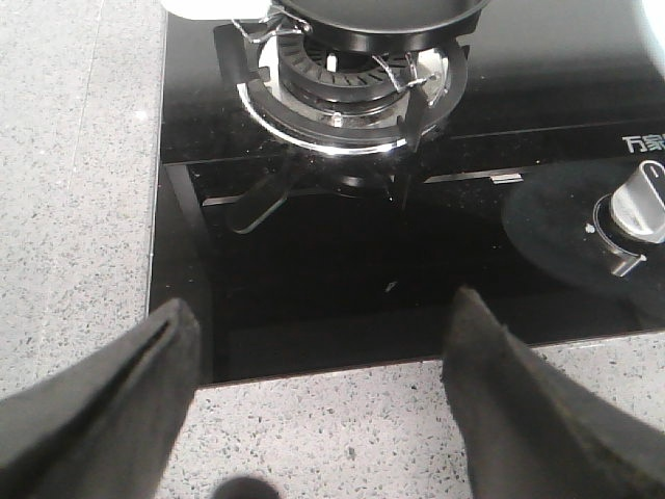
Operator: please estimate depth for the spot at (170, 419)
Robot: 9.8 cm.
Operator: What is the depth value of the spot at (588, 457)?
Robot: 6.7 cm.
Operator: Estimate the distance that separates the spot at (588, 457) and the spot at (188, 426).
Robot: 24.2 cm.
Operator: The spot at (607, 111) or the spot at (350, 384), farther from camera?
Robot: The spot at (607, 111).
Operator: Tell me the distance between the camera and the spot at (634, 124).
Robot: 38.9 cm.
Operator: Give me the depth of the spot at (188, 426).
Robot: 26.9 cm.
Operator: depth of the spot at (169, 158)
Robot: 36.9 cm.
